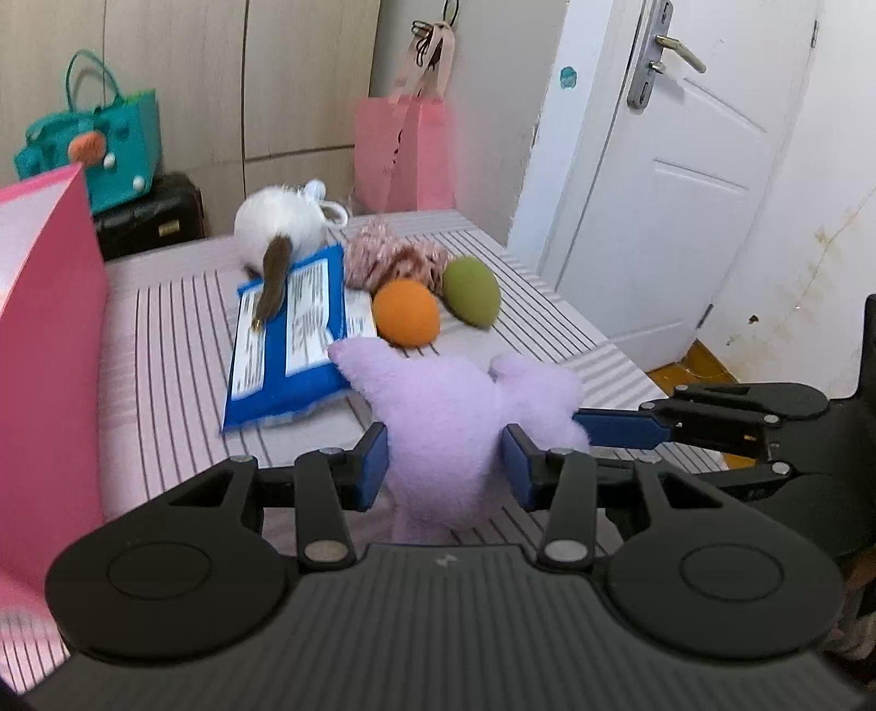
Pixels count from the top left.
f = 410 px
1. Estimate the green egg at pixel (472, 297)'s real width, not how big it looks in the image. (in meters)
0.041 m
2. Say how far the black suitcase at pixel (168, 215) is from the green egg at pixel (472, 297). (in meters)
0.726 m
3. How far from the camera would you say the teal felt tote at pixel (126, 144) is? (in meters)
0.537 m
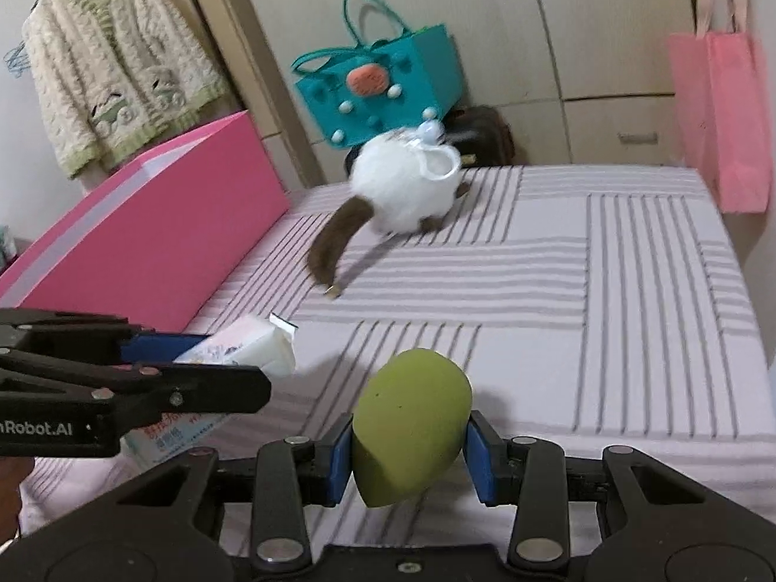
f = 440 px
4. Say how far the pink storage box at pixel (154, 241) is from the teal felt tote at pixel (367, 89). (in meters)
0.669 m
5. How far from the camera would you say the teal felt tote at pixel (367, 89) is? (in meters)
0.797 m
